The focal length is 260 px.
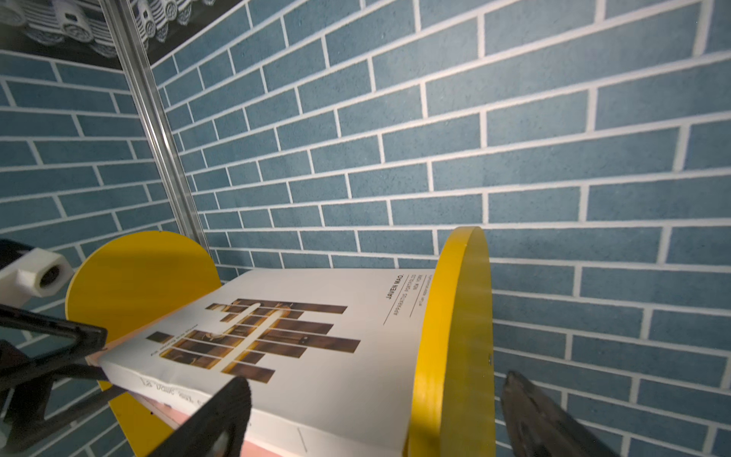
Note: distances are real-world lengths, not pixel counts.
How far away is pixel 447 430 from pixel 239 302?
248mm

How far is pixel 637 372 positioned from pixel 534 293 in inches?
5.13

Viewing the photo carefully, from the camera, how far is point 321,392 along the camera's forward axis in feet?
0.48

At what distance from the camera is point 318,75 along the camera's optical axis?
0.36 meters

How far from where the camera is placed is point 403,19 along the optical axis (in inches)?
11.47

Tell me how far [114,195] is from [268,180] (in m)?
0.32

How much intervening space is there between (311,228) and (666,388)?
0.49 meters

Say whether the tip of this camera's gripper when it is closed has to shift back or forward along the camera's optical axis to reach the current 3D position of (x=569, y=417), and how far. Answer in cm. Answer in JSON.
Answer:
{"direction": "back", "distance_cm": 2.4}

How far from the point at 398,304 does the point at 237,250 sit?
0.48 meters

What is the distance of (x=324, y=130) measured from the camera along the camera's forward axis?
0.38 meters

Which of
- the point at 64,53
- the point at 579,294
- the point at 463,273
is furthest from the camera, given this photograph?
the point at 64,53

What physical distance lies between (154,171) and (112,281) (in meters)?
0.27

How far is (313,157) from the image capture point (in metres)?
0.40

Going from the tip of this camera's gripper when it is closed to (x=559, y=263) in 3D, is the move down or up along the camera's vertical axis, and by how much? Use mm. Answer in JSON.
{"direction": "up", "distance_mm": 26}

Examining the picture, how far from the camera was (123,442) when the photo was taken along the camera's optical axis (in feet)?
1.67

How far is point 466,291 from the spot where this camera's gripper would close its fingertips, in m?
0.07

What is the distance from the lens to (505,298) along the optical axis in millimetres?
331

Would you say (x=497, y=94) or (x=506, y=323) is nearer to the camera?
(x=497, y=94)

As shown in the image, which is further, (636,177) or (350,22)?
(350,22)

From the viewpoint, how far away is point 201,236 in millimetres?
621

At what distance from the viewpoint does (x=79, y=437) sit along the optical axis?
0.46 meters

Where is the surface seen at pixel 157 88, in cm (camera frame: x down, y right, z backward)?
(-29.3, -44.6, -53.2)

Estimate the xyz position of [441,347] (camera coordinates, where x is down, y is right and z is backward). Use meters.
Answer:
(0.042, 0.029, -0.107)

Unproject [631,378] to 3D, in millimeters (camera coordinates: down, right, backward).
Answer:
(148, 296, -292)

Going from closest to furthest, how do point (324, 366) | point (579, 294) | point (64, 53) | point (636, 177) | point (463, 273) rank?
point (463, 273) < point (324, 366) < point (636, 177) < point (579, 294) < point (64, 53)

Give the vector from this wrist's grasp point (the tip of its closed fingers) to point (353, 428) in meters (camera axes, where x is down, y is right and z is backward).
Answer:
(0.035, -0.008, -0.030)

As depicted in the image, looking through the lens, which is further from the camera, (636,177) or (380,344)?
(636,177)
